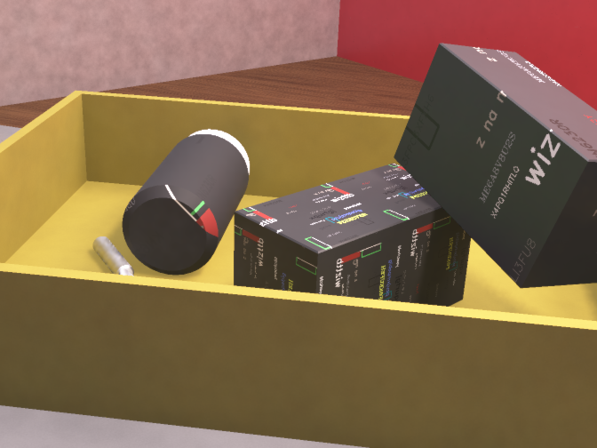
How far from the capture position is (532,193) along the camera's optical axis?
16.66 inches

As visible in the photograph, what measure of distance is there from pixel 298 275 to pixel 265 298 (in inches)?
2.45

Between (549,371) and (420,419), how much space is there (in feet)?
0.20

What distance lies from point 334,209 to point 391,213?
0.103 ft

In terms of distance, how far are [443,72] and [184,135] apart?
258 mm

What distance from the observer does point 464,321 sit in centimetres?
37.6

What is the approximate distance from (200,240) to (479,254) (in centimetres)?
19.8

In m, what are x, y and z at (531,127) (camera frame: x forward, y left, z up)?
(0.423, -0.114, 0.047)

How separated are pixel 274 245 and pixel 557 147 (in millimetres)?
149

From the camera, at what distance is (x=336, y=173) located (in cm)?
66.9

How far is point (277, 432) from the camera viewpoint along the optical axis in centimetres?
41.3

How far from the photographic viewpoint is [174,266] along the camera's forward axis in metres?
0.55

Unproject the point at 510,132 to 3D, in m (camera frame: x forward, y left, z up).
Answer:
(0.435, -0.106, 0.046)

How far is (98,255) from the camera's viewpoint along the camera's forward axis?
1.892 feet

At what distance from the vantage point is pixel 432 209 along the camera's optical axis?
486mm

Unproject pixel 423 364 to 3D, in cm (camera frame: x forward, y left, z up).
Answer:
(38.8, -5.6, -6.3)

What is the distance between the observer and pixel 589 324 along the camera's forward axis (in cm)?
37.3

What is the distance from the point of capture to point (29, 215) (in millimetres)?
593
